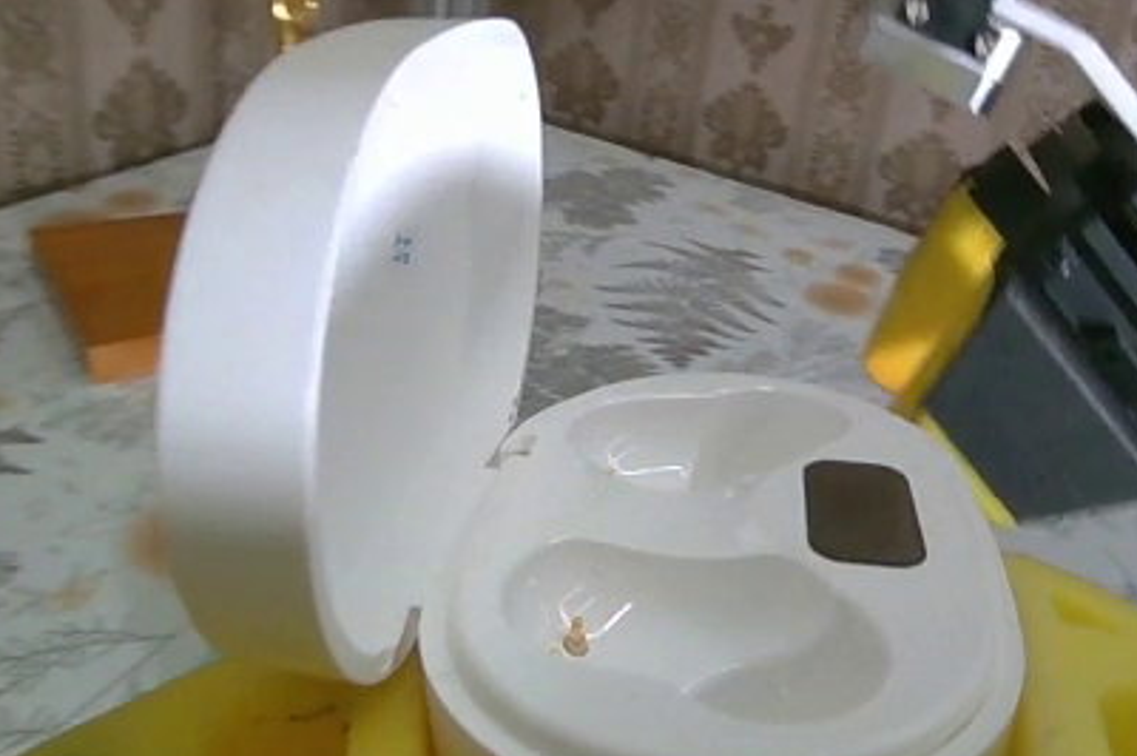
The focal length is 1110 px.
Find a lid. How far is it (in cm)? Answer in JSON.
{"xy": [285, 493], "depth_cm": 5.3}
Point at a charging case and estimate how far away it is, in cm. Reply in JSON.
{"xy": [703, 609], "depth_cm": 7.0}
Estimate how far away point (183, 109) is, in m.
0.691
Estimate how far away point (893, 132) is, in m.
0.795
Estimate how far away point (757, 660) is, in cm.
6.7
